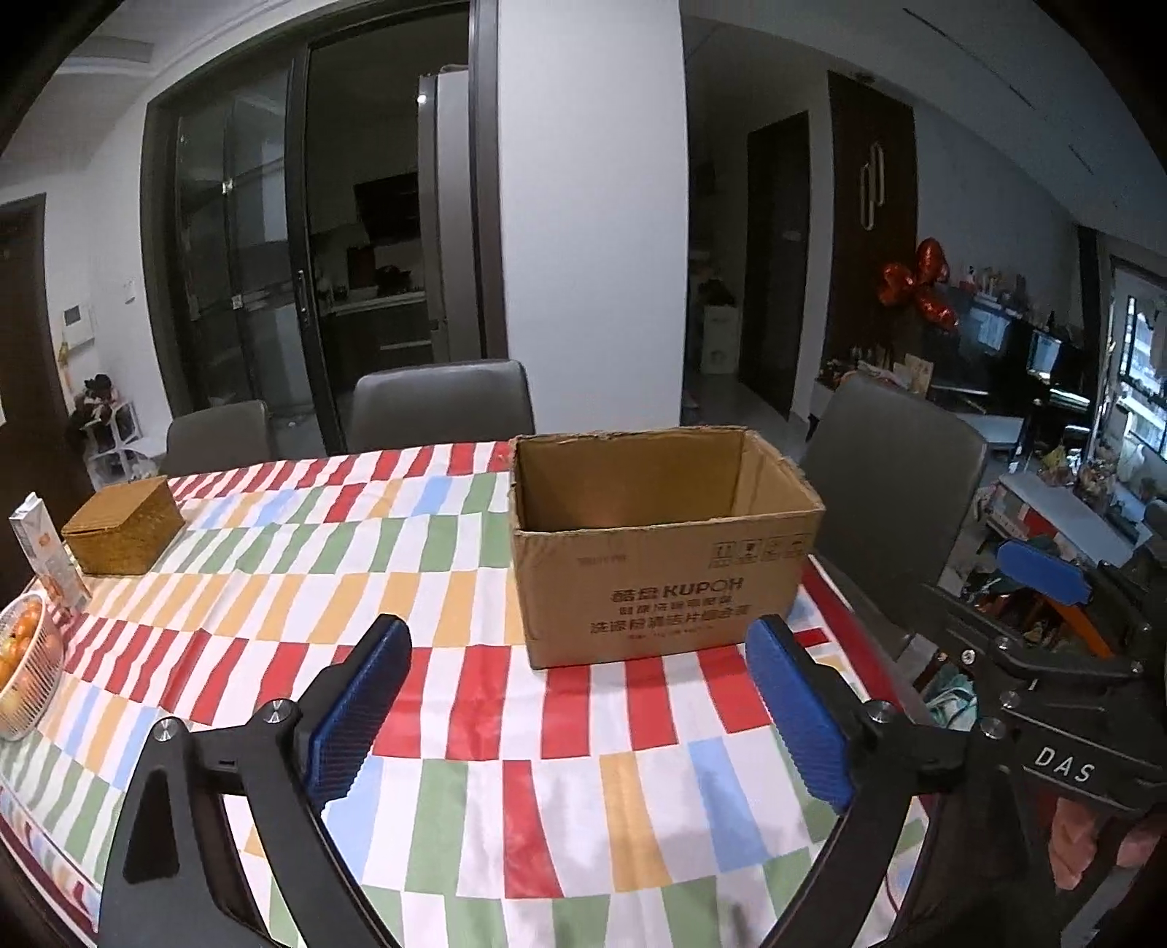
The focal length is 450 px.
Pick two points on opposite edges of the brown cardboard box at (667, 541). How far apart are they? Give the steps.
Physical span ≈ 20.2 cm
Edge pixels: (661, 431), (674, 652)
Span in pixels = √((674 − 661)² + (652 − 431)²) = 221 px
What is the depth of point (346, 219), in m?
2.740
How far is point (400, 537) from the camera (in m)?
0.528
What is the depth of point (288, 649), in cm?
36.6
